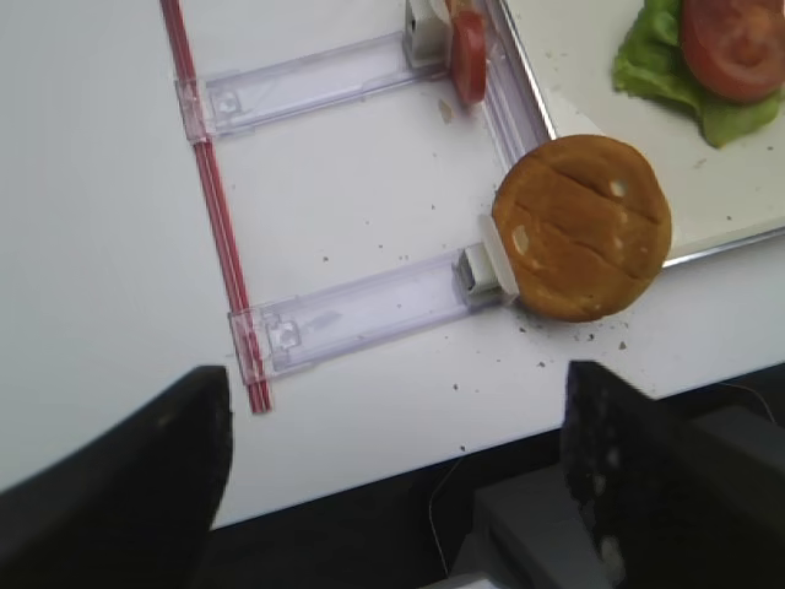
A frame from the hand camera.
Question: to reach the green lettuce leaf near (650, 68) the gripper should move how much each direction in its frame
(A) 142 millimeters to the right / 50 millimeters up / 243 millimeters forward
(B) 142 millimeters to the left / 50 millimeters up / 243 millimeters forward
(C) 142 millimeters to the right / 50 millimeters down / 243 millimeters forward
(D) 142 millimeters to the left / 50 millimeters down / 243 millimeters forward
Answer: A

Question: Which direction along each gripper axis, and how far, to get the fingertips on the tomato slice near (731, 37)?
(A) 174 millimeters to the left / 66 millimeters up / 227 millimeters forward
(B) 174 millimeters to the right / 66 millimeters up / 227 millimeters forward
(C) 174 millimeters to the right / 66 millimeters down / 227 millimeters forward
(D) 174 millimeters to the left / 66 millimeters down / 227 millimeters forward
Answer: B

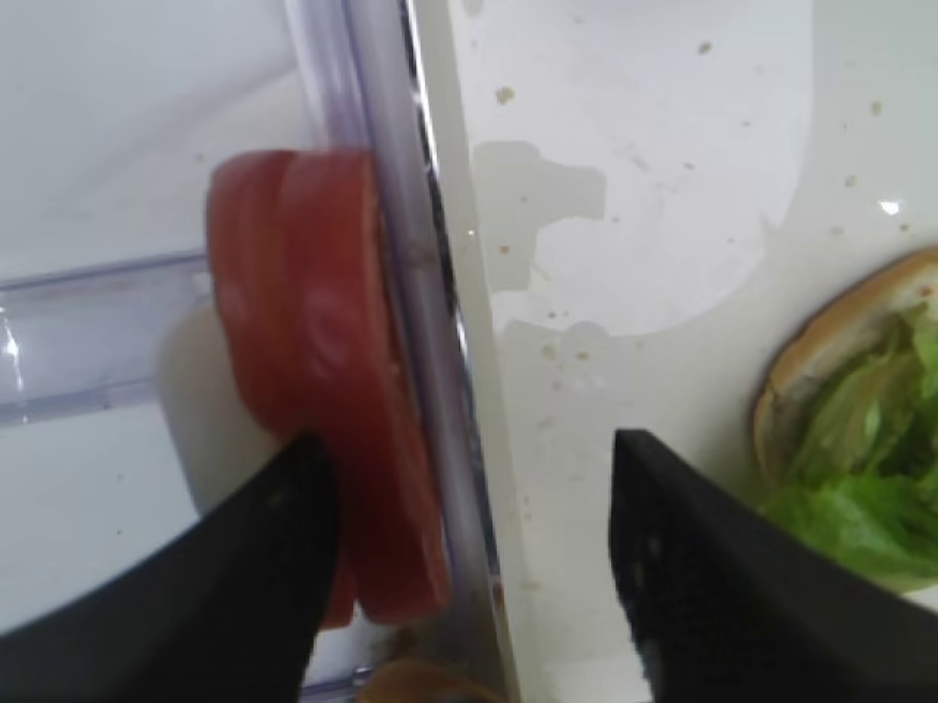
Question: to reach the tomato slice near (295, 220) the gripper should move how much each direction in its frame
(A) 27 millimeters to the right / 44 millimeters down / 4 millimeters forward
(B) 27 millimeters to the right / 44 millimeters up / 4 millimeters forward
(C) 27 millimeters to the left / 44 millimeters down / 4 millimeters forward
(D) 27 millimeters to the left / 44 millimeters up / 4 millimeters forward
Answer: D

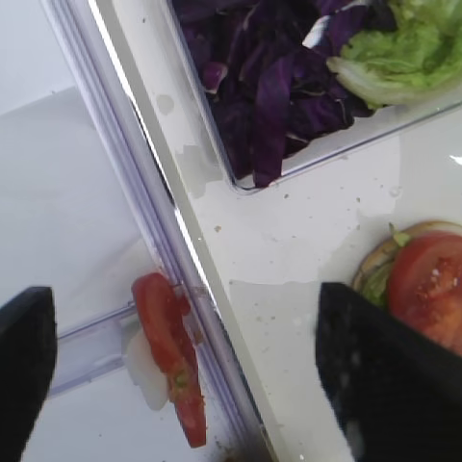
Question: to reach the green lettuce leaf near (404, 66) the gripper should move how much each direction in its frame
(A) 117 millimeters to the right / 48 millimeters up / 157 millimeters forward
(B) 117 millimeters to the right / 48 millimeters down / 157 millimeters forward
(C) 117 millimeters to the left / 48 millimeters up / 157 millimeters forward
(D) 117 millimeters to the left / 48 millimeters down / 157 millimeters forward
Answer: A

